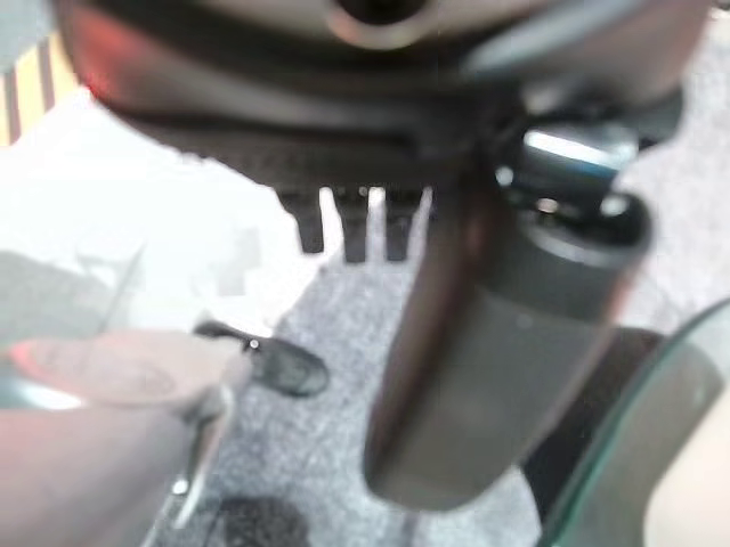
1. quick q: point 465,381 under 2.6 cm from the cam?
no
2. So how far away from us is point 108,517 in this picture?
0.110 m
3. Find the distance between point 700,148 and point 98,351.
1.144 m
